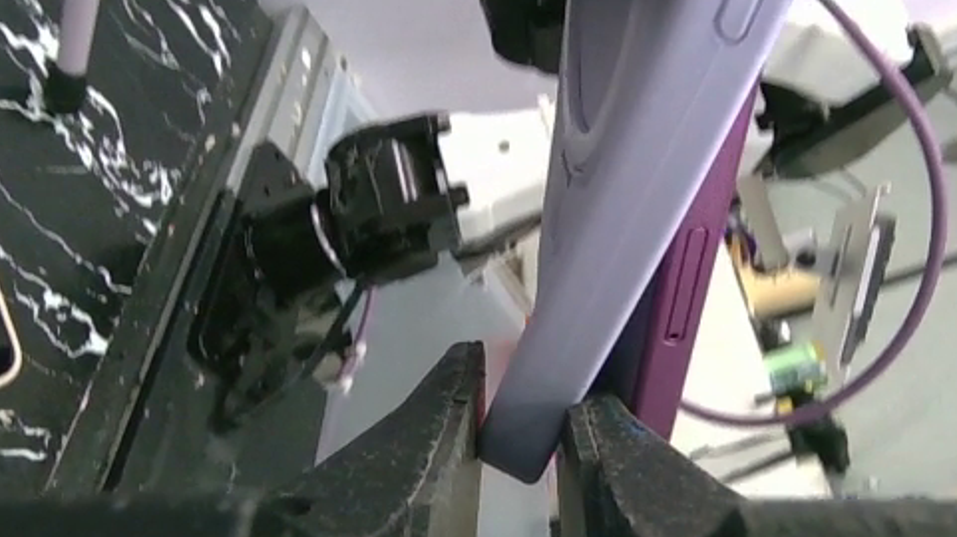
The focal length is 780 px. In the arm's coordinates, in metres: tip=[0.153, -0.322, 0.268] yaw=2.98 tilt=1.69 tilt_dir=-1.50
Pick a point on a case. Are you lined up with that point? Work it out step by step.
Case: at (681, 82)
Where the gripper would land if it went straight down: left of the image
Error right in the image ≈ -0.053 m (measured in the arm's xy plane; from this camera angle, the point appears right of the landing spot)
Error up in the image ≈ -0.032 m
Image right, in the arm's axes = (cos(yaw), sin(yaw)) = (cos(2.98), sin(2.98)) = (-0.987, 0.161)
Image up, in the arm's axes = (-sin(yaw), cos(yaw)) = (-0.161, -0.987)
Move = error right × image right + error up × image up = -0.053 × (-0.987, 0.161) + (-0.032) × (-0.161, -0.987) = (0.057, 0.023) m
Target = tip + move = (0.153, -0.322) + (0.057, 0.023) = (0.210, -0.299) m
Distance to move = √(0.057² + 0.023²) = 0.061 m
Lined up (within 0.02 m)? 0.061 ≥ 0.02, so no
